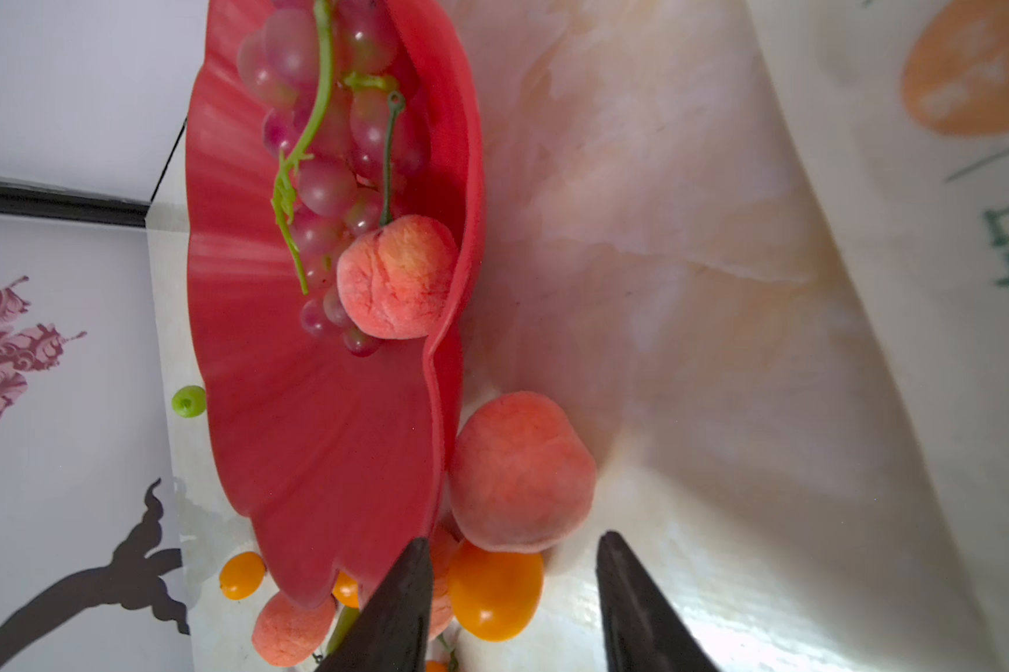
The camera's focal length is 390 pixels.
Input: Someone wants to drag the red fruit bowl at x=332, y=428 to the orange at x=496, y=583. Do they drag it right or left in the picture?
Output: right
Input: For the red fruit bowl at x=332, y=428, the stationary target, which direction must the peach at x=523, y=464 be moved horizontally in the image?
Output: left
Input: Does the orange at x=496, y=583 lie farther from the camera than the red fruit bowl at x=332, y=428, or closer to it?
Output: closer
